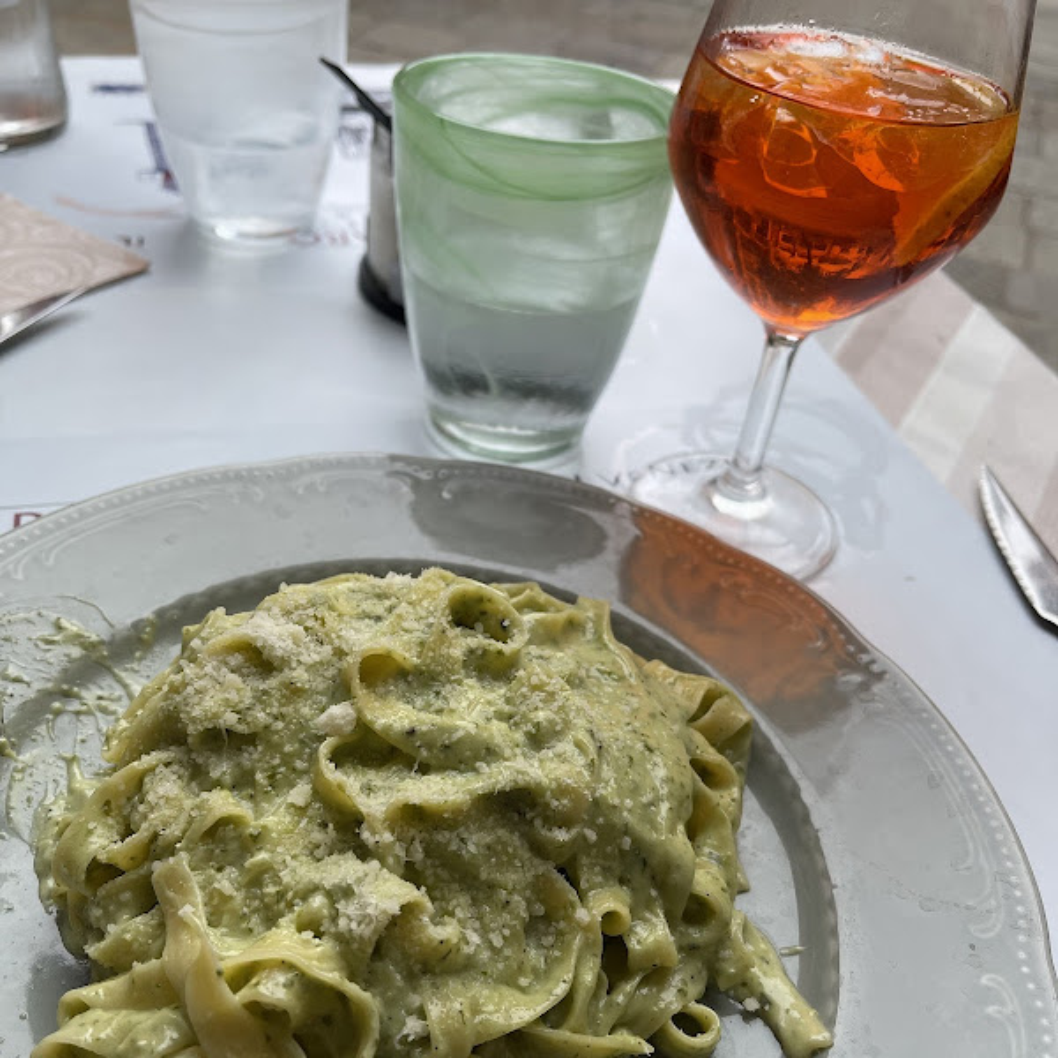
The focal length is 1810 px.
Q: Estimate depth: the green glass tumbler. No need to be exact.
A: 484 mm
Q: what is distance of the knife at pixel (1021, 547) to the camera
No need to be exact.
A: 510 mm
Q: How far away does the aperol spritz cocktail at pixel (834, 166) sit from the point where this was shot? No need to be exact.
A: 443 mm
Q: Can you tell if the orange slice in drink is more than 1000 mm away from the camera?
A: no
